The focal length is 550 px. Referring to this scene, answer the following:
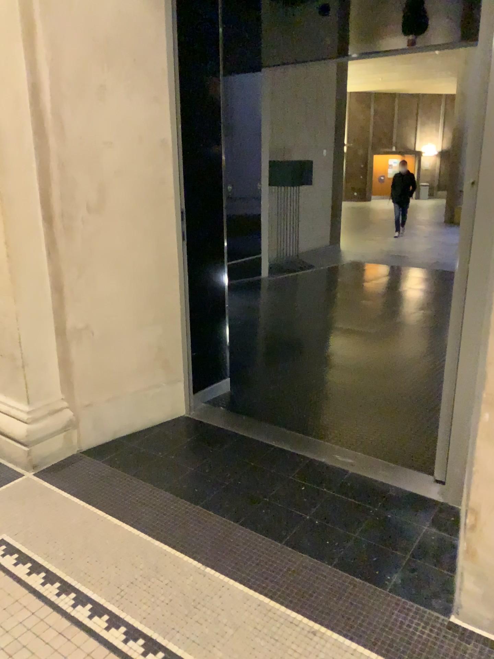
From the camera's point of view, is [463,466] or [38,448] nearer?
[463,466]

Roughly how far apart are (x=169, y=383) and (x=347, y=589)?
4.83 ft

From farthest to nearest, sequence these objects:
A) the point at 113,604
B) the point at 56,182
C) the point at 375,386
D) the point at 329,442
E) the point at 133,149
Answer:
the point at 375,386, the point at 329,442, the point at 133,149, the point at 56,182, the point at 113,604

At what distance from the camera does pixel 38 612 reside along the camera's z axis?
1686 mm

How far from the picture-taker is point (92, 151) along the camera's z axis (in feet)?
7.86

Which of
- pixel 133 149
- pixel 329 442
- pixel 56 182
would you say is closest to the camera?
pixel 56 182

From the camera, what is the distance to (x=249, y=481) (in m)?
2.39

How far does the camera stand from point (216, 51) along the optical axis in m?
2.82

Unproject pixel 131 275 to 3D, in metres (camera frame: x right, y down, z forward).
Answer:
(-0.56, -0.23, 2.64)

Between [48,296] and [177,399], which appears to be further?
[177,399]

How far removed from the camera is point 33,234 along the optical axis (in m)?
2.33

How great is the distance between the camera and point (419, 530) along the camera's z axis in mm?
2061

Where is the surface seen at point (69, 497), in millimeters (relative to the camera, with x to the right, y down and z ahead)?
(-735, 727, 2273)

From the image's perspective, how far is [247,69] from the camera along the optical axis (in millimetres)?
2908

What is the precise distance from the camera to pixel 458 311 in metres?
2.12

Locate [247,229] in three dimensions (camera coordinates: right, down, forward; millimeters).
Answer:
(6, -551, 3230)

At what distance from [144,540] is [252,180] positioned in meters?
2.00

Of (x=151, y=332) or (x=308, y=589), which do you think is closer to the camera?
(x=308, y=589)

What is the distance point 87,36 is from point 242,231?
1319 millimetres

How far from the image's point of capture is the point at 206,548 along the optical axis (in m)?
1.97

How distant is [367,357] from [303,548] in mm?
2073

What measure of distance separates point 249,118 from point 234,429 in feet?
5.52

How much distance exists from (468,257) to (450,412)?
0.61 meters
